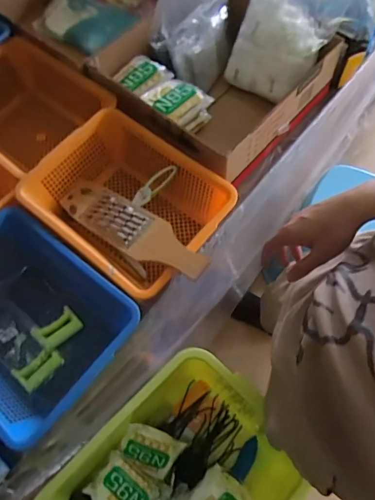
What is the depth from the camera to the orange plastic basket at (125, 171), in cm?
82.3
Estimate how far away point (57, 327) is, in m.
0.750
